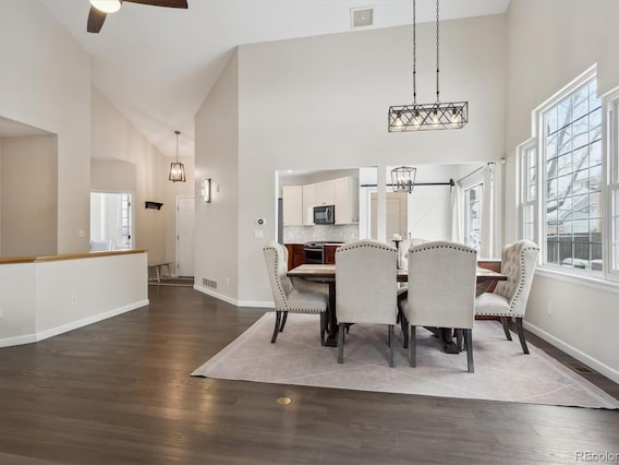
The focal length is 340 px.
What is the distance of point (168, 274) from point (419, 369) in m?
7.23

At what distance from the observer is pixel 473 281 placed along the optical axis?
2723 millimetres

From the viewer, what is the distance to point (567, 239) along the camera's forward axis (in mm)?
3481

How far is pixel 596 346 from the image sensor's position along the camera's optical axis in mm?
2833

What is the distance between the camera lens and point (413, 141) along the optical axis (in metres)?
4.84

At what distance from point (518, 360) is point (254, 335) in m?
2.52

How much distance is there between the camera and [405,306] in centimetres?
309

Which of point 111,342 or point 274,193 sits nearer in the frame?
point 111,342

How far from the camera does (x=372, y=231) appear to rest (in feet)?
20.5

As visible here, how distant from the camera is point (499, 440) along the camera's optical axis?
6.12ft

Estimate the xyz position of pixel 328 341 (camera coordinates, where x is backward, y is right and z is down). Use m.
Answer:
(-3.44, 0.19, 1.11)

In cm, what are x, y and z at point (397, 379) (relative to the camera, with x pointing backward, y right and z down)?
(-262, 67, 113)

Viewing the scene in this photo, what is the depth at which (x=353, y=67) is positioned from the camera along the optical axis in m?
4.96

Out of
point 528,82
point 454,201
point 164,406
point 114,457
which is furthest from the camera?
point 454,201

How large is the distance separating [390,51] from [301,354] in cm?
429

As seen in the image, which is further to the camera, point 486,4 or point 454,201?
point 454,201

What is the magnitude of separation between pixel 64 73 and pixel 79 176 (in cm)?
154

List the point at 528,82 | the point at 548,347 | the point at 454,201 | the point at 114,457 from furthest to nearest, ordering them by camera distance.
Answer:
the point at 454,201 > the point at 528,82 > the point at 548,347 > the point at 114,457

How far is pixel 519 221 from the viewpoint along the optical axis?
4.34 m

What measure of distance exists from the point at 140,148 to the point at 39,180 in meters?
2.81

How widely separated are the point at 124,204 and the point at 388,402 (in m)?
8.47

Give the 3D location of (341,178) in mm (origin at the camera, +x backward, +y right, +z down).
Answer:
(-6016, 565, -964)

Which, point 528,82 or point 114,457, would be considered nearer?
point 114,457
